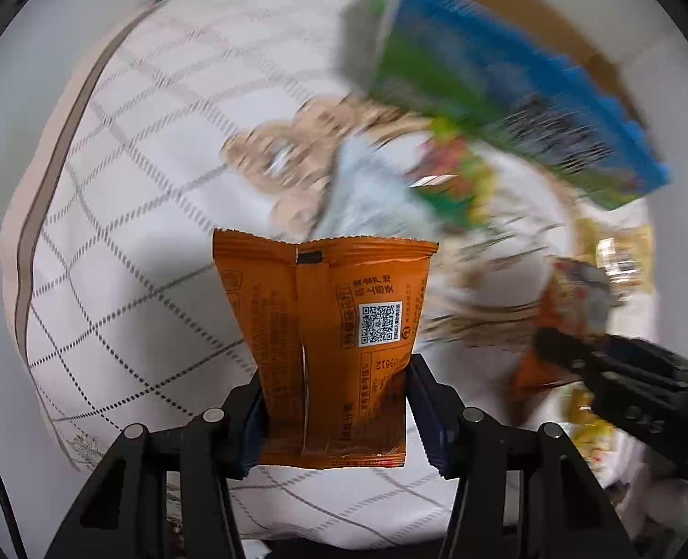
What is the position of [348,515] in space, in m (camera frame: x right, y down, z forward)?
(0.005, 0.195, 0.176)

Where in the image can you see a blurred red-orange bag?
[557, 314]

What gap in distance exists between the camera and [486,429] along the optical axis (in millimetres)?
66

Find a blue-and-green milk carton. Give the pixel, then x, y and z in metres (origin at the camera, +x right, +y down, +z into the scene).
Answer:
[515,106], at (0.122, -0.123, 0.147)

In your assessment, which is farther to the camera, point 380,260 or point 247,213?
point 247,213

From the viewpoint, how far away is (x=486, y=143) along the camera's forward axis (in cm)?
20.0

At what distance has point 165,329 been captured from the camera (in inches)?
6.31

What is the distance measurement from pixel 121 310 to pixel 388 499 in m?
0.251

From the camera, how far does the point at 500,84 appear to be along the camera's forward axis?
133 millimetres

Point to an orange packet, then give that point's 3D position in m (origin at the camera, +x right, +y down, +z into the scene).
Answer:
[327, 341], at (-0.005, 0.019, 0.088)

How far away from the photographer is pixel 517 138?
18.2cm

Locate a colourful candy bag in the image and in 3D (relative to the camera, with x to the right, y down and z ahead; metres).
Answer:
(450, 175), at (0.082, -0.080, 0.199)

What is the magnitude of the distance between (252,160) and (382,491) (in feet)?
0.873

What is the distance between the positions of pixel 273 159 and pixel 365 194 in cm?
6.6

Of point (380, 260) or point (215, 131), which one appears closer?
point (380, 260)

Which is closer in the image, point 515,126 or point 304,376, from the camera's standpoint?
point 304,376

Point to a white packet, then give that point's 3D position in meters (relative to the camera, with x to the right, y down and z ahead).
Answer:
(366,207), at (0.015, -0.047, 0.182)

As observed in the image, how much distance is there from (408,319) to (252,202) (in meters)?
0.129

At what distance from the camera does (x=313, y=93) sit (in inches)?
7.11

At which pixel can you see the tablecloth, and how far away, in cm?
(122, 230), 15.3 cm

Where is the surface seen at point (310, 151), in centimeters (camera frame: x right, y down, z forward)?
(-2.2, -8.7, 17.9)

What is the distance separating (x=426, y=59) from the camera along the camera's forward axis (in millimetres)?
131

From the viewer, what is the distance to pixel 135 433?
0.192 ft
